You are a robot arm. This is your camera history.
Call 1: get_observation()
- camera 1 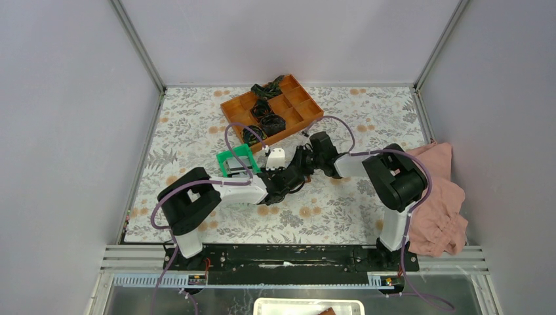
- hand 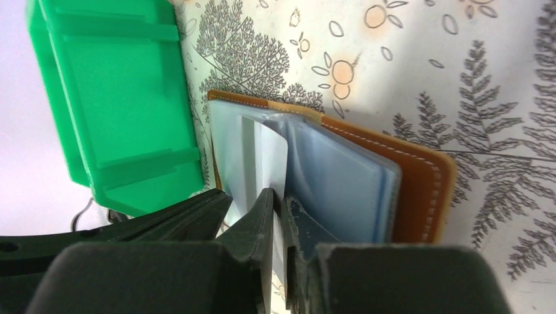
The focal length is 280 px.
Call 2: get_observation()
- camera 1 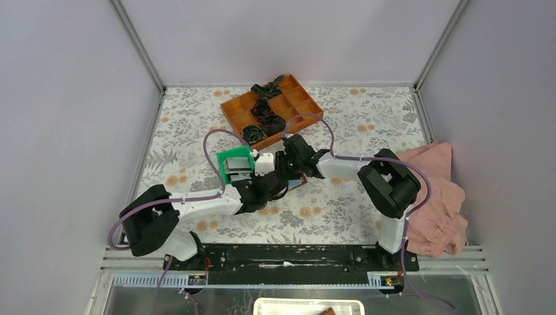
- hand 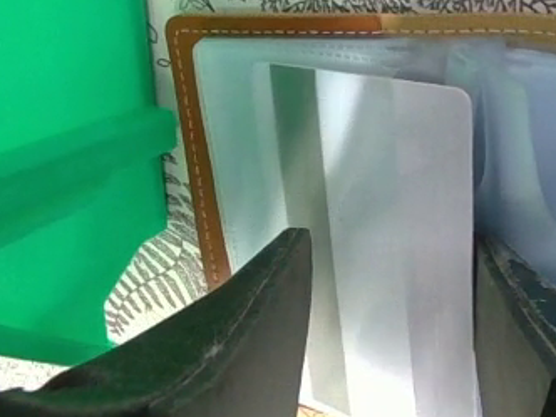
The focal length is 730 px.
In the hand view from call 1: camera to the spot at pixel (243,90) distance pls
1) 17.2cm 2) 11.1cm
1
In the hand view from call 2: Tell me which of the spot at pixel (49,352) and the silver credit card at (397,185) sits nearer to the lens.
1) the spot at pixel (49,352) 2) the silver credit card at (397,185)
2
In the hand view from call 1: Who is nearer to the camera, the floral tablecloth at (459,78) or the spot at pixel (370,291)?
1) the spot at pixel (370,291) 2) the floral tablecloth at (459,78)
1
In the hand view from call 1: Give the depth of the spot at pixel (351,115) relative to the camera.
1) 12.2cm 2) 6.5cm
1
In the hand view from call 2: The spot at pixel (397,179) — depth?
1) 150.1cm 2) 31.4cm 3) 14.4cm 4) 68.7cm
3
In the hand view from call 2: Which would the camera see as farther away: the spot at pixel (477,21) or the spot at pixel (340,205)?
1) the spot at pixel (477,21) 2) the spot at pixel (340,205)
2
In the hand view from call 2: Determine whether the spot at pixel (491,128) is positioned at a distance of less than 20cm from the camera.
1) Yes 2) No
1
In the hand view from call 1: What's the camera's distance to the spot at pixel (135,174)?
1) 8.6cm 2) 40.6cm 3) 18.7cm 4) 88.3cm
3
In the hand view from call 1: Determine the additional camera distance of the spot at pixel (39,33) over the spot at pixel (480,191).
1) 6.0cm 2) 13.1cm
2
